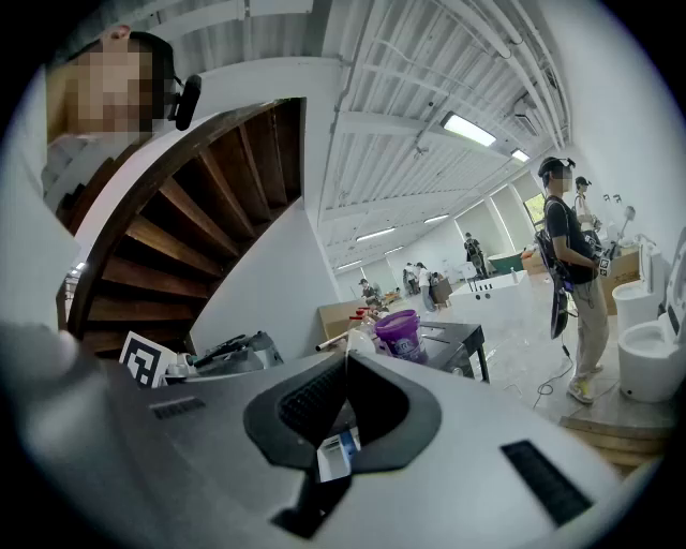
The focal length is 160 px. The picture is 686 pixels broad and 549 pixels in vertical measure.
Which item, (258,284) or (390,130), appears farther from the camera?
(258,284)

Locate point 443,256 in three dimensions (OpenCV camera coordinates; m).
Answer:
(3.109, -0.514, 4.811)

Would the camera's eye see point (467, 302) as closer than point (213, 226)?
No

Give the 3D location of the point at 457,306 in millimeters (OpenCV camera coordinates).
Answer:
(2290, 699, 2978)

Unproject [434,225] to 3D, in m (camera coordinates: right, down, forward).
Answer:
(2.863, -1.540, 4.847)

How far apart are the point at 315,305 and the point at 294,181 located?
4.745ft

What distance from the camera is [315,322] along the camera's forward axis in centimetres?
175.6

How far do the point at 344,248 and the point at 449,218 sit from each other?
139.44 inches

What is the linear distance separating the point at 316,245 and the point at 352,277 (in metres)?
3.973

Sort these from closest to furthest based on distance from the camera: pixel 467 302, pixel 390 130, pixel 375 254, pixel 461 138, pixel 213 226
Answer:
pixel 213 226 < pixel 390 130 < pixel 461 138 < pixel 467 302 < pixel 375 254

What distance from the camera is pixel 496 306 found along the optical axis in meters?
2.133

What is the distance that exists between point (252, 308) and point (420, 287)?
4.100 m

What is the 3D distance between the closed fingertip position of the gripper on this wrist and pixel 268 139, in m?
1.451

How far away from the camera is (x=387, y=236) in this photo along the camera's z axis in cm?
480.7

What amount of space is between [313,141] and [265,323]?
1.790 m

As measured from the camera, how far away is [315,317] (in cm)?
176.5

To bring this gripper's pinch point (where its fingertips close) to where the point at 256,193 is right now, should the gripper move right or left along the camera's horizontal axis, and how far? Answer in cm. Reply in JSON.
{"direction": "left", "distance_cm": 79.1}

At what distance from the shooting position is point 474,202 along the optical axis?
152.18 inches

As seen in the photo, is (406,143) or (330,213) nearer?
(406,143)

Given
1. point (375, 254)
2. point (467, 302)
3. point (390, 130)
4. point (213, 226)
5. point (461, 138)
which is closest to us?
point (213, 226)

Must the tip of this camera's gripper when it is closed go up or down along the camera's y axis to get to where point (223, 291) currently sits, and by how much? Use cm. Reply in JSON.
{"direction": "down", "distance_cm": 14.6}

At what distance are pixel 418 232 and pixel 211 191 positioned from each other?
521.0cm

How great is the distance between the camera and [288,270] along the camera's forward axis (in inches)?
69.53

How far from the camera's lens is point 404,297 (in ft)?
18.391

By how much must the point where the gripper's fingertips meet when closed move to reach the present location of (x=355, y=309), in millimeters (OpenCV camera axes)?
(98, 362, 1695)

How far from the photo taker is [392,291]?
223.19 inches

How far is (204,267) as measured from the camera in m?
1.167
